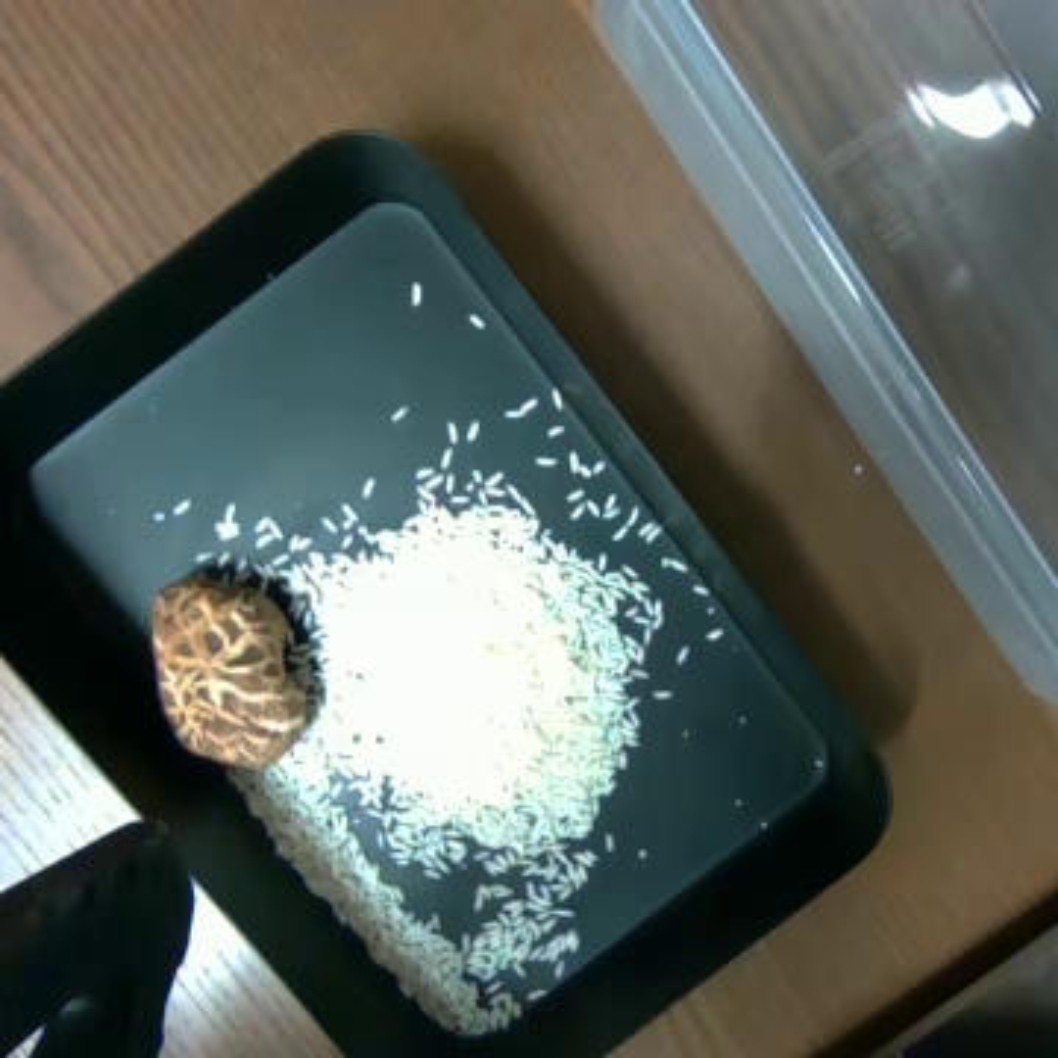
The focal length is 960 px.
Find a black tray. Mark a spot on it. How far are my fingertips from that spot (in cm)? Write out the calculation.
Where the fingertips would meet: at (632, 868), depth ≈ 9.5 cm
Black tray: at (213, 398), depth ≈ 31.3 cm
Ahead = object depth − fingertip depth = 31.3 − 9.5 = 21.8 cm
Right of the fingertips ≈ -14.0 cm
Down from the fingertips ≈ -7.7 cm
Straight-line distance = √(ahead² + right² + down²) = √(21.8² + (-14.0)² + (-7.7)²) = 27.0 cm
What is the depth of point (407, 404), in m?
0.316
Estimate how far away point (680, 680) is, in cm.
33.0
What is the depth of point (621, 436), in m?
0.318
